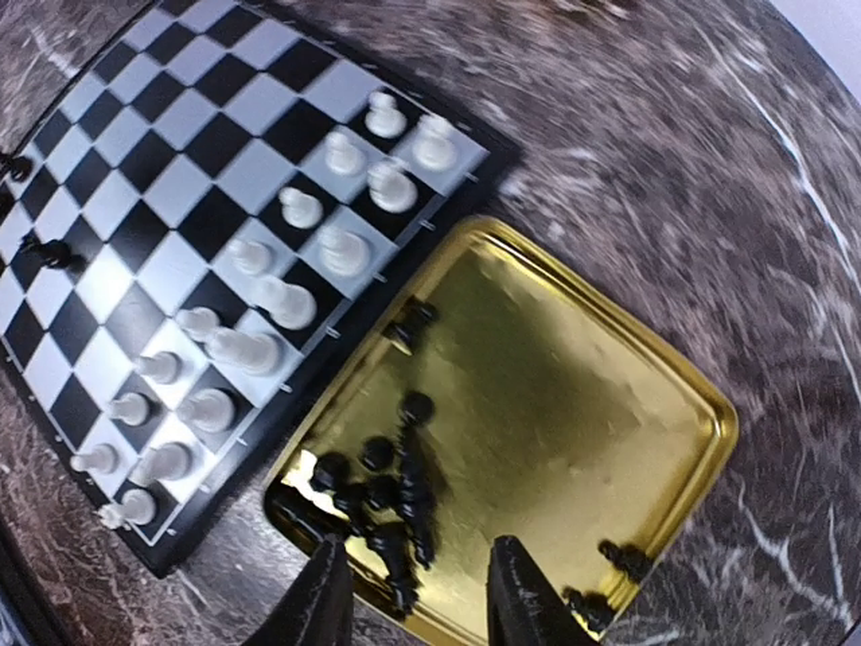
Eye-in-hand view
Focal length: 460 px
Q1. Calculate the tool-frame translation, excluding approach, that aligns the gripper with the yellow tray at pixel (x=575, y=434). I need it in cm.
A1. right 7.2 cm, down 4.6 cm

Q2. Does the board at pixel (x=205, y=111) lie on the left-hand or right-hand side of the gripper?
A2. left

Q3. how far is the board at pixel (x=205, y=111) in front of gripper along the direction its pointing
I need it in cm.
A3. 18.3 cm

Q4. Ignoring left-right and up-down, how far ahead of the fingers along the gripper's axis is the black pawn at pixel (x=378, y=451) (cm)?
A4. 9.4 cm

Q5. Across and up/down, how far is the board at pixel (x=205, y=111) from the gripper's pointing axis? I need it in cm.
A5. left 11.8 cm, up 9.9 cm

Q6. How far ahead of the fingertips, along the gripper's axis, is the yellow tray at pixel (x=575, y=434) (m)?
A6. 0.099 m

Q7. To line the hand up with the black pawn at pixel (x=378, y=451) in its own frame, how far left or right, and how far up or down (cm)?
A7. left 1.8 cm, down 5.0 cm

